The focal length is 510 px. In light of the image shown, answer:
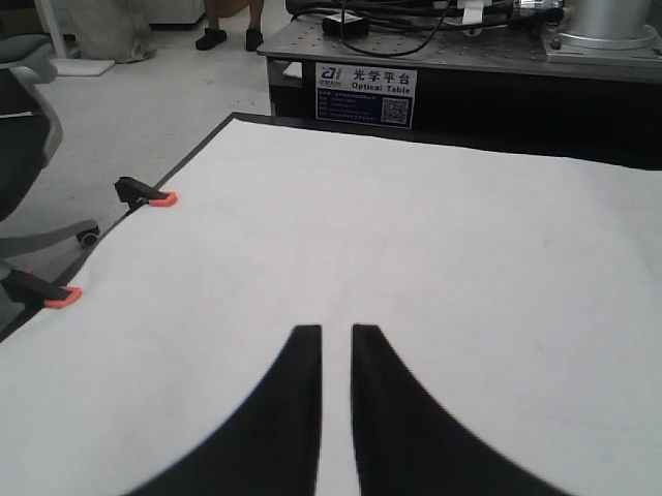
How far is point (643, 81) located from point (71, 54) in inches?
112.27

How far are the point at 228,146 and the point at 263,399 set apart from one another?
45.5cm

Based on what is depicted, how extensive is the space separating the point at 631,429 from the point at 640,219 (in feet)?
0.668

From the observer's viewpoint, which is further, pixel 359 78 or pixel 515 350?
pixel 359 78

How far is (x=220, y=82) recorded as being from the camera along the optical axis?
237.8 cm

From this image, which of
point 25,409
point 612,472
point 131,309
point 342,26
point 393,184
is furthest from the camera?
point 342,26

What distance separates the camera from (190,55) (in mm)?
2721

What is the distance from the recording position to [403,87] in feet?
1.923

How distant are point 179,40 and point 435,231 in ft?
9.587

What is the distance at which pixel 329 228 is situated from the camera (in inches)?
15.61

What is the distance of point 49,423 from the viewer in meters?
0.260

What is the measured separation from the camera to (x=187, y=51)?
9.099ft

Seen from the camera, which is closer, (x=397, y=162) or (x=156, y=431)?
(x=156, y=431)

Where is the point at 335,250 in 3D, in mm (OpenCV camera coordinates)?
(3, 18, 374)

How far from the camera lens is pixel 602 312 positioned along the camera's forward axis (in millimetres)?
321

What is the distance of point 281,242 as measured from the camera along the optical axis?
382mm

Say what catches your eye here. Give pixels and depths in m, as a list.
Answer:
- black-and-orange clamp [144, 192]: 0.437 m

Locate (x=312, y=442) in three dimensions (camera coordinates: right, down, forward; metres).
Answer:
(-0.003, 0.040, 0.094)
